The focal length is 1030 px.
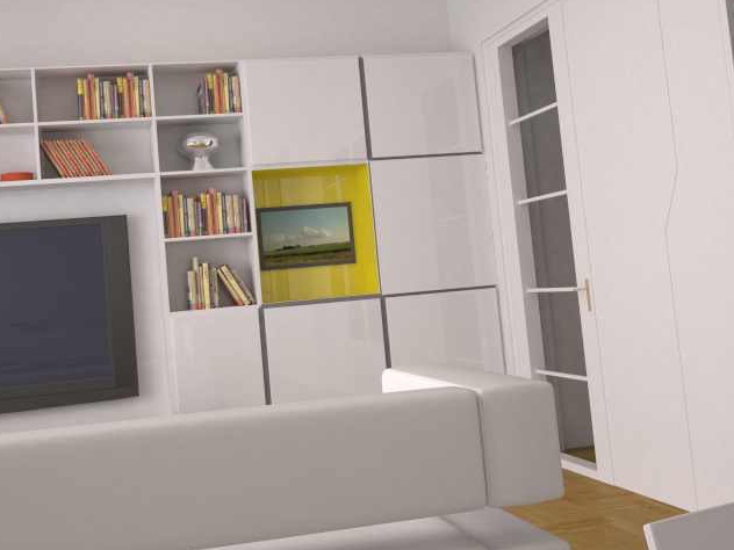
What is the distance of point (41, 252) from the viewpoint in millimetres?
5922

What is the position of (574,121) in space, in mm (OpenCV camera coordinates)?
(1051, -782, 5236)

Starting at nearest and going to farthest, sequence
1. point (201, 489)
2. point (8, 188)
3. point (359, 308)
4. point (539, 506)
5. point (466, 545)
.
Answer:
1. point (201, 489)
2. point (466, 545)
3. point (539, 506)
4. point (8, 188)
5. point (359, 308)

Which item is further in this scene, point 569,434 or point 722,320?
point 569,434

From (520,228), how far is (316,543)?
3.90 metres

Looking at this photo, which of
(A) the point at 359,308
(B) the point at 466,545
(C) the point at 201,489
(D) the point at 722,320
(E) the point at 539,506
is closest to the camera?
(C) the point at 201,489

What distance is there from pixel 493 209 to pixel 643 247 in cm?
174

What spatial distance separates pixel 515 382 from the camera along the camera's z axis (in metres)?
2.37

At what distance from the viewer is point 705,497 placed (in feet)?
14.7

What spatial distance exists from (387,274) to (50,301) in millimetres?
1988

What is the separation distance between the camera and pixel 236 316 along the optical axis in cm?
599

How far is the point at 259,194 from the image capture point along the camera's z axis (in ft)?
20.8

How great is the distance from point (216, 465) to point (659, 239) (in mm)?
2971

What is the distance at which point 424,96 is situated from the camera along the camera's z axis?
20.8 feet

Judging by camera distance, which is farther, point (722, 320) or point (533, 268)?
point (533, 268)

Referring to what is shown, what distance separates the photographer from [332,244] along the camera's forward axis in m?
6.45

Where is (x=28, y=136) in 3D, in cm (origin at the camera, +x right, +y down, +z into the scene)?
(-201, -82, 599)

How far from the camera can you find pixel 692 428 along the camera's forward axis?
451 cm

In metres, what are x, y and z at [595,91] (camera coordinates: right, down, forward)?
(1.11, -0.90, 5.01)

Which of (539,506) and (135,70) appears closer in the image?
(539,506)

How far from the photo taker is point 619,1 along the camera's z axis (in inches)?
185

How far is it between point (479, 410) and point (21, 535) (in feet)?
3.26

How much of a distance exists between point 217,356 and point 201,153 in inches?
47.2
